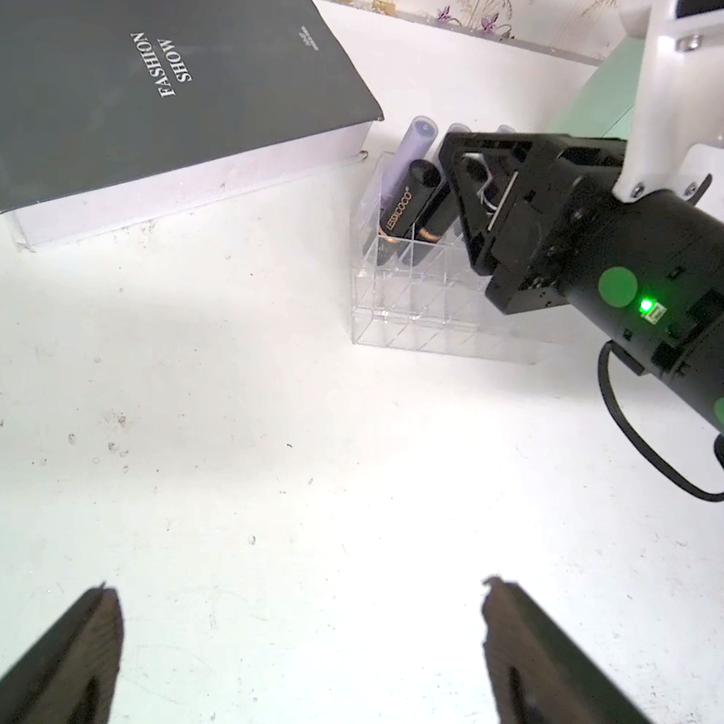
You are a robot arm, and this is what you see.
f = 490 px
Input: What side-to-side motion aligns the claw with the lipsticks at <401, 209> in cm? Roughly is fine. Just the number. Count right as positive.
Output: 6
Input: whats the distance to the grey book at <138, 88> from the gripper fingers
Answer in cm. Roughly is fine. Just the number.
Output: 33
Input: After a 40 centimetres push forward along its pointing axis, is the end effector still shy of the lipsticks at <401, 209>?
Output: no
